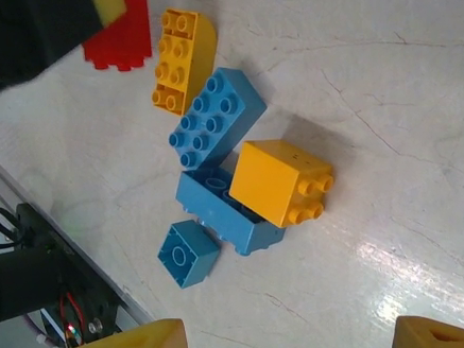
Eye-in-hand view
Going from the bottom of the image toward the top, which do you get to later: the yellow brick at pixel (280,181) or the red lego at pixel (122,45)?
the red lego
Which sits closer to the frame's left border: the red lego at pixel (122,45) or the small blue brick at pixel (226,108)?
the red lego
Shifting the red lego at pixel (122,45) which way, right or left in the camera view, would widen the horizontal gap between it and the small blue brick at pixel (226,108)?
left
